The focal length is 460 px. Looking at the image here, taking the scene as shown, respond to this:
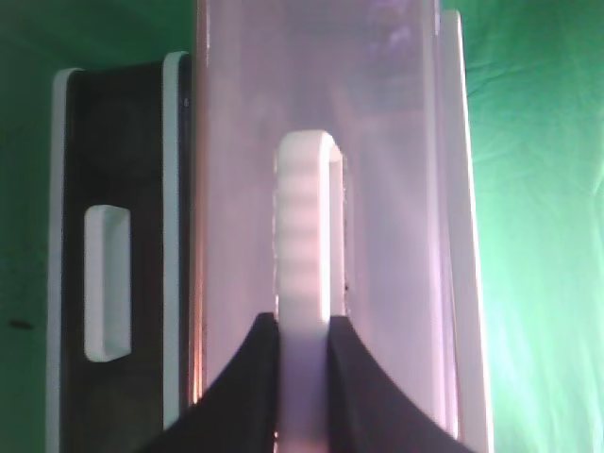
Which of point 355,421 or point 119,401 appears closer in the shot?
point 355,421

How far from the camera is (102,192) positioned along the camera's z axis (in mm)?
332

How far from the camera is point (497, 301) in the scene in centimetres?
46.1

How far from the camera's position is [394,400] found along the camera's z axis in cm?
7.8

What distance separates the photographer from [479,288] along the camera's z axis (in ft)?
0.875

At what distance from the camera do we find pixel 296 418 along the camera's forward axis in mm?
99

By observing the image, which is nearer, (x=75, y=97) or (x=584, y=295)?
(x=75, y=97)

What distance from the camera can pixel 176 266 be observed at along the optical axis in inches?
12.12

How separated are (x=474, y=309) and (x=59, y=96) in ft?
1.068

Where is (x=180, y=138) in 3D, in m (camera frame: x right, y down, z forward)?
(-0.086, -0.049, 0.322)

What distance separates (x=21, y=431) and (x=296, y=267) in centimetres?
29.0

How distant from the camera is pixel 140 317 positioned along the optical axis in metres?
0.312

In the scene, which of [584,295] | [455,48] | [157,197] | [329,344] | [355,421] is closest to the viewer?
[355,421]

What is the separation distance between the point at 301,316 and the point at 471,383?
0.196m

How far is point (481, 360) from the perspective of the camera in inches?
10.25

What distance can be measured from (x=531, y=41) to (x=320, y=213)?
46.4cm

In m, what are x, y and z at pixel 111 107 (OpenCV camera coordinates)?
(-0.142, -0.075, 0.343)

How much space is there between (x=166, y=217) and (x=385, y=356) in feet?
0.553

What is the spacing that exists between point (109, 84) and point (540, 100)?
400 millimetres

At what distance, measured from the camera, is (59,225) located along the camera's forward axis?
13.11 inches

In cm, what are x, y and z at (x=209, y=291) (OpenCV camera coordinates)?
(-6.1, 5.3, 30.2)

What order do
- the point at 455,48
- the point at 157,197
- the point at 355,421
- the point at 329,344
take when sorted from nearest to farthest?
1. the point at 355,421
2. the point at 329,344
3. the point at 455,48
4. the point at 157,197

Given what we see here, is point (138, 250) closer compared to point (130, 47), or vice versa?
point (138, 250)
